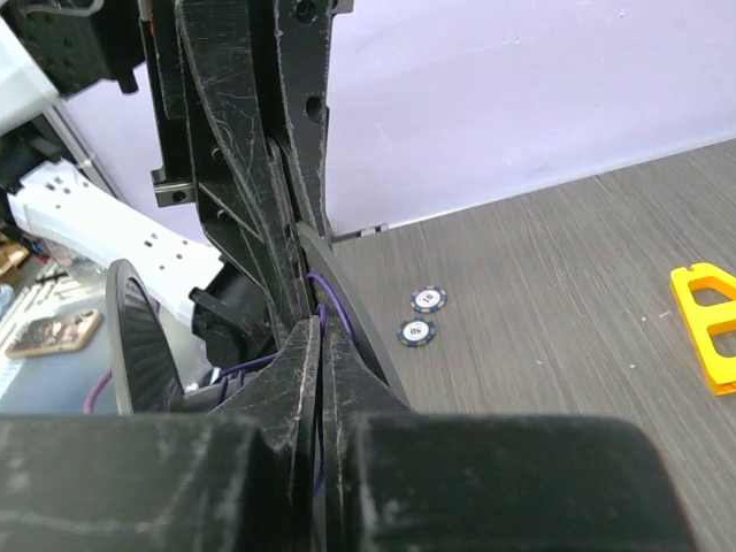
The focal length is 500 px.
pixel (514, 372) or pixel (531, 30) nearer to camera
pixel (514, 372)
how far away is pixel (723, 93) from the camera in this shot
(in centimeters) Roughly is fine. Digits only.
66
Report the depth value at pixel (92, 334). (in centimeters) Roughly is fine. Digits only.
70
